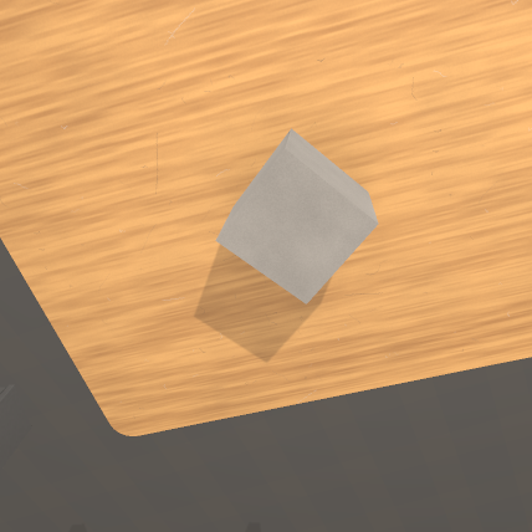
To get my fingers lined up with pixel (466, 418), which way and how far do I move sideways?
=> The side-to-side move that centers the gripper on pixel (466, 418) is 10.7 cm right.
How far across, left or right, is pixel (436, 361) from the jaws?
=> The left-right offset of pixel (436, 361) with respect to the end effector is 8.1 cm right.
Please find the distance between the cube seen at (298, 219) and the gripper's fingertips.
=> Distance from the claw tips to the cube seen at (298, 219) is estimated at 12.9 cm.
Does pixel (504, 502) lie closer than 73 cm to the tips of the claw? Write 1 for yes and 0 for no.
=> 1
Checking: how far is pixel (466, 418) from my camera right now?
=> The camera is separated from pixel (466, 418) by 33.9 cm.
